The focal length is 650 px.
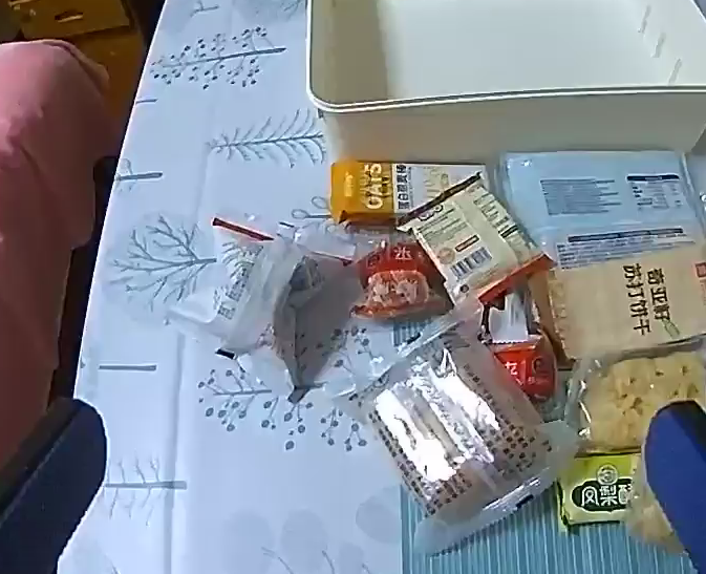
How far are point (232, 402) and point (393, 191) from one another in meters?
0.19

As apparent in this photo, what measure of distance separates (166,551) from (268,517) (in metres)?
0.07

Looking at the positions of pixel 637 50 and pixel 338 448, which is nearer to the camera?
pixel 338 448

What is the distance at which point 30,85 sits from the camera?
32.03 inches

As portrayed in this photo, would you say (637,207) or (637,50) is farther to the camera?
(637,50)

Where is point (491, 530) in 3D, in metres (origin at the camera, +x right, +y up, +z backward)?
(0.084, -0.151, -0.371)

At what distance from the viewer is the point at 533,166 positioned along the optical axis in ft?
1.53

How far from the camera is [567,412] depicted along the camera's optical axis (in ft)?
1.27

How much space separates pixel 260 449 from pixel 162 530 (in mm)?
86

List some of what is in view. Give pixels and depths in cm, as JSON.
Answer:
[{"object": "orange oat bar", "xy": [373, 190], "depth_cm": 46.5}, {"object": "empty white bin", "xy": [510, 38], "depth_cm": 57.2}, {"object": "beige cracker pack", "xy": [636, 305], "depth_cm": 40.0}, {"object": "table", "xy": [248, 521], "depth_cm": 38.6}]

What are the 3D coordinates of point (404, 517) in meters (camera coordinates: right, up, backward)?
(0.031, -0.143, -0.381)

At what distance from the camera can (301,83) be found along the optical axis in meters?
0.57

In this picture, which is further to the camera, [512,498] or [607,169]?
[607,169]

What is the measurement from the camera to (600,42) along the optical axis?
0.56m

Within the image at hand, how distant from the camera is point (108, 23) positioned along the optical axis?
1.53m

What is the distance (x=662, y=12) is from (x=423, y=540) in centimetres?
48.8

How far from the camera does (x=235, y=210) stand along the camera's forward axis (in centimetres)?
50.7

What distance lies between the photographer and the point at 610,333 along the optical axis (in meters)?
0.40
